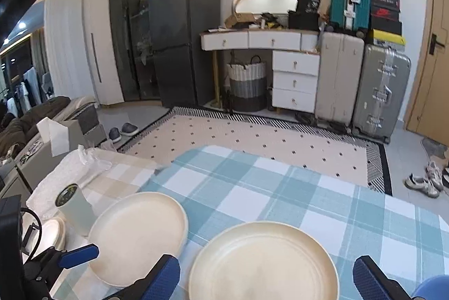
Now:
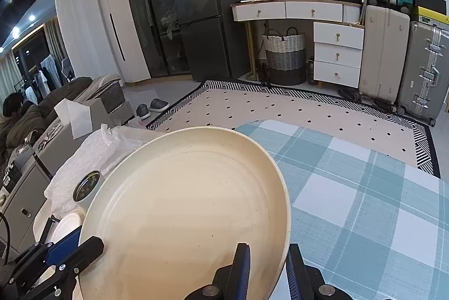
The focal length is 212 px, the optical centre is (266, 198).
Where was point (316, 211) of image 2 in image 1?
[233, 212]
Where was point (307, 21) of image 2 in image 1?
[267, 51]
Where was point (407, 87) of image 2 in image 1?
[361, 109]
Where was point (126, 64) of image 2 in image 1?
[102, 86]
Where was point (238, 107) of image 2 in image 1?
[201, 133]
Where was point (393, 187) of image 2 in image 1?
[304, 193]
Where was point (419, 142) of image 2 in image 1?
[371, 160]
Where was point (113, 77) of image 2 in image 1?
[89, 100]
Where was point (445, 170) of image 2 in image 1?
[397, 183]
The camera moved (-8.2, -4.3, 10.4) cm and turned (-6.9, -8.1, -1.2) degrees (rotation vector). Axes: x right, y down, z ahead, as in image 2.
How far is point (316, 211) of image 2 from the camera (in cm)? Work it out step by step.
Match in image 1: (233, 212)
Lens distortion: small
Without the rotation = (233, 212) rotated by (6.9, 8.1, 1.2) degrees = (263, 186)
Parallax in x = 263 − 316 = -53 px
Pixels from centre = 263 − 266 = -3 px
Depth = (focal length × move right − pixels from centre × move ahead) / parallax = (212 × (-8.2) − (-3) × 10.4) / (-53) = (-1738.4 − (-31.2)) / (-53) = -1707.2 / (-53) = 32.2 cm
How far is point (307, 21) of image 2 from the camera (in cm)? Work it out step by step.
Match in image 1: (267, 51)
Lens distortion: too large to triangulate
Estimated depth ≈ 129.6 cm
